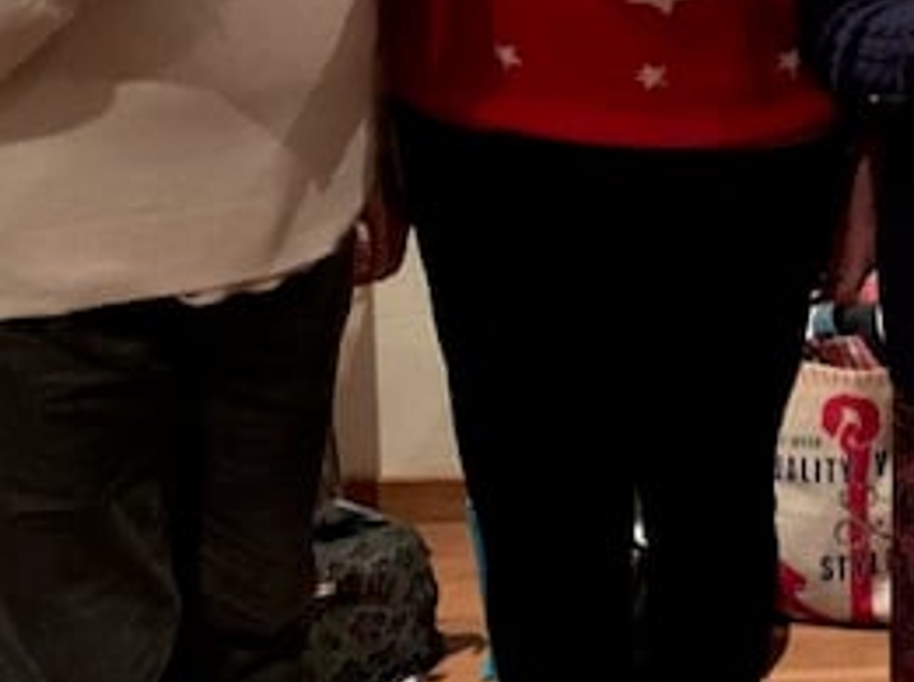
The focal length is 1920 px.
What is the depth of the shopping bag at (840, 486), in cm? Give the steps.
Edges: (828, 306), (827, 625)
Real span ≈ 39.7 cm
Span in the image = √((828 − 827)² + (625 − 306)²) = 319 px
Distance from the camera = focal length × real span / span in the image = 1920 × 39.7 / 319 = 238.9 cm
